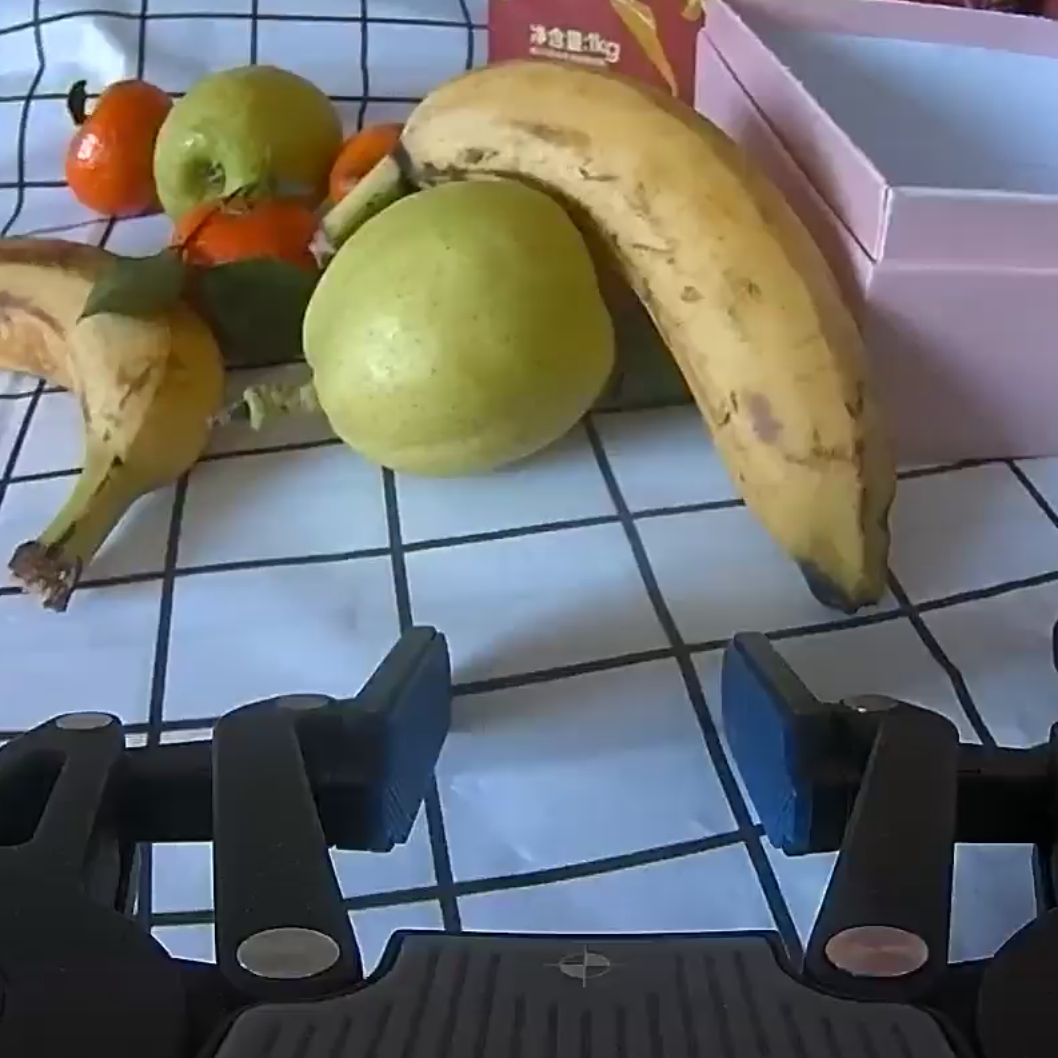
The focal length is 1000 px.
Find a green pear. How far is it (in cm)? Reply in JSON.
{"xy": [458, 328], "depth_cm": 18.4}
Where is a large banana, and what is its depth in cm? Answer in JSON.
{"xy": [711, 302], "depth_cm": 18.6}
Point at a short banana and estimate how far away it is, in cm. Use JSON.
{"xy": [44, 355], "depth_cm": 22.8}
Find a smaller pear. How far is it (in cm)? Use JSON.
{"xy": [244, 135], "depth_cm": 27.5}
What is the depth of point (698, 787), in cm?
15.2
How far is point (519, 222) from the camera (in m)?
0.193
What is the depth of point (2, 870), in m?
0.061
